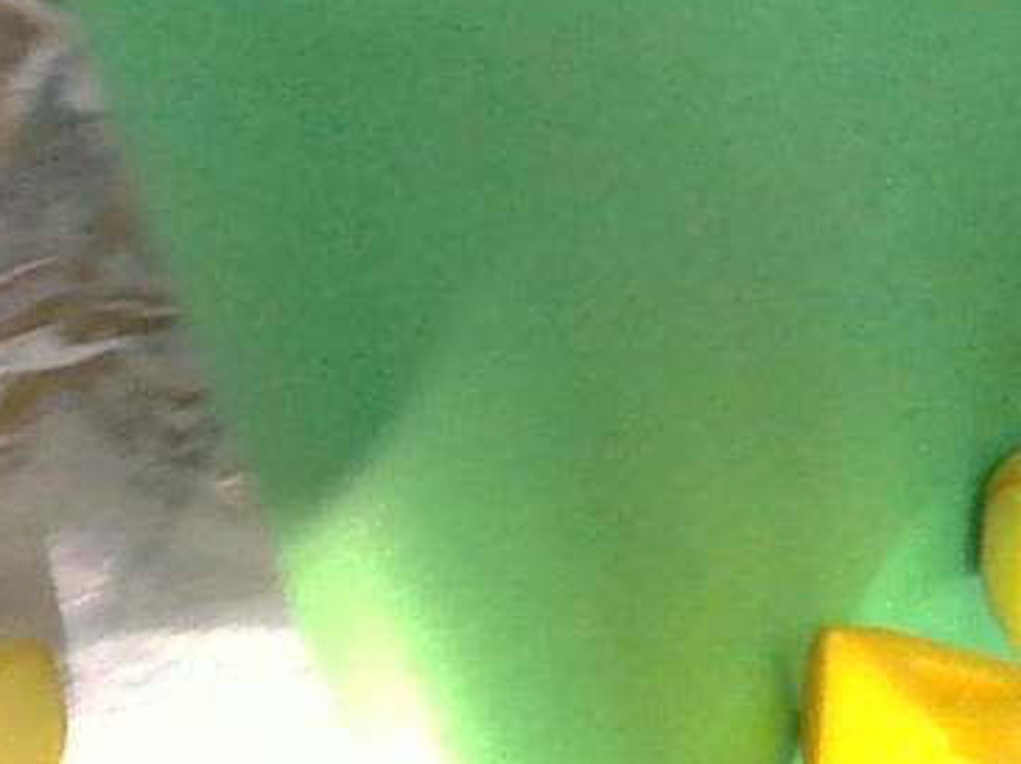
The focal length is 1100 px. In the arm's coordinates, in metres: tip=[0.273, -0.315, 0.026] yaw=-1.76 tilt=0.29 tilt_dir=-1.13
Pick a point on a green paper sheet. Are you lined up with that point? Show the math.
Green paper sheet: at (602, 6)
Spot straight below the gripper: (404, 644)
Error right in the picture: about 0.017 m
Error up in the picture: about 0.056 m
Picture right, in the arm's axes = (cos(yaw), sin(yaw)) = (cos(-1.76), sin(-1.76)) = (-0.188, -0.982)
Picture up, in the arm's axes = (-sin(yaw), cos(yaw)) = (0.982, -0.188)
Move = error right * picture right + error up * picture up = 0.017 * (-0.188, -0.982) + 0.056 * (0.982, -0.188) = (0.052, -0.027) m
Goal = tip + move = (0.273, -0.315) + (0.052, -0.027) = (0.325, -0.342) m
Distance to move = sqrt(0.052^2 + (-0.027)^2) = 0.059 m
Lined up (within 0.02 m)? 0.059 >= 0.02, so no
